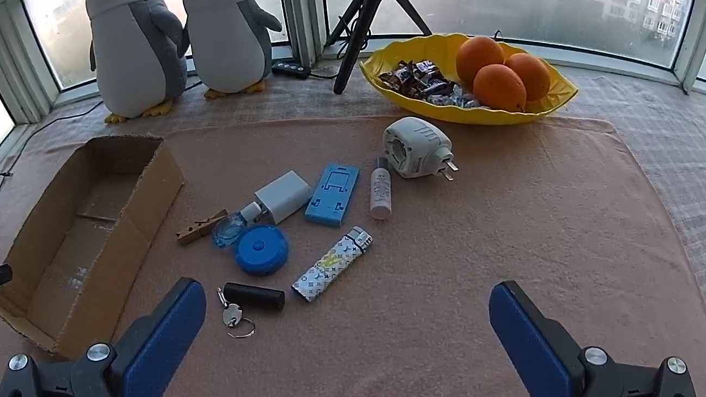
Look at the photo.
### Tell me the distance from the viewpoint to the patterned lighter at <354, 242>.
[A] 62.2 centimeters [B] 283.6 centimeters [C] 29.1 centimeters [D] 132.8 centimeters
[C]

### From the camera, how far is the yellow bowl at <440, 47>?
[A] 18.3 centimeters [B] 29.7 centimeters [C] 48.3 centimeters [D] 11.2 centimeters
[C]

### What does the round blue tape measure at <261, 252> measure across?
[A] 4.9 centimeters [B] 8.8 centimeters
[A]

